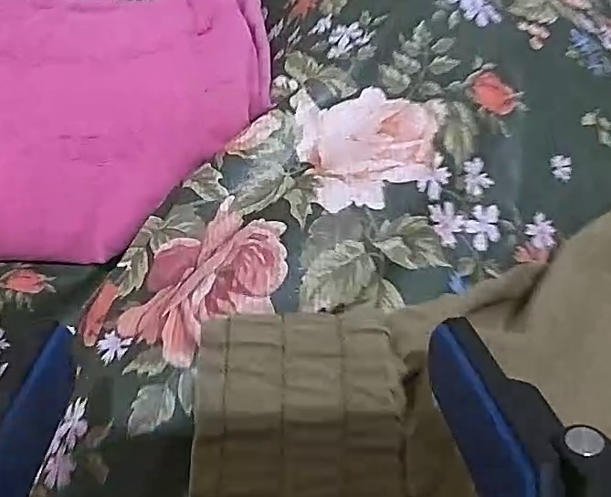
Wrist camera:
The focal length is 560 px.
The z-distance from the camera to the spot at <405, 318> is 0.150m.
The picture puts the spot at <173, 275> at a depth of 0.186m.
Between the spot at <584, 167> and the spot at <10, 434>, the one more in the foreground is the spot at <10, 434>.
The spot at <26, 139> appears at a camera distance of 0.257m.
